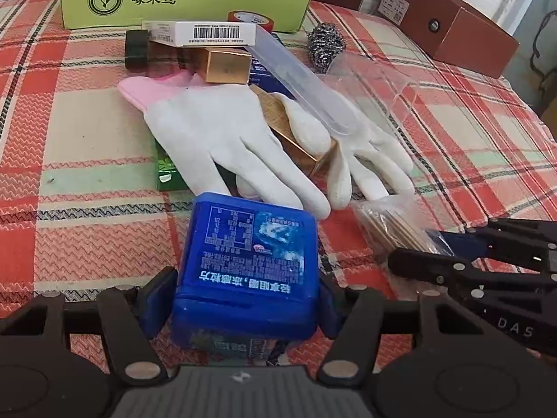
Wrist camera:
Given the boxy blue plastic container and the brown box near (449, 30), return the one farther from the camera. the brown box
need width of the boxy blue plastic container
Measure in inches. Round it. approximately 2 inches
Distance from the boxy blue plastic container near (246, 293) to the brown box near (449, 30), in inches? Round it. approximately 21 inches
